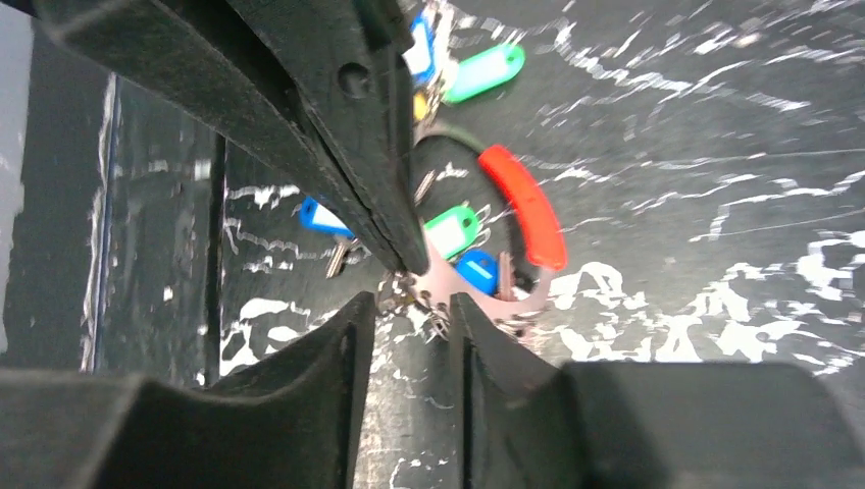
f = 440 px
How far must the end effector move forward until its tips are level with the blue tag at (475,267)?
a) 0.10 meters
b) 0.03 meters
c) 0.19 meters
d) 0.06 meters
d
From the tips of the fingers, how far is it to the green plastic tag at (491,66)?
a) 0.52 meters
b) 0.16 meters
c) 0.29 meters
b
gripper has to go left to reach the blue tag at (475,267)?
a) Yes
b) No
b
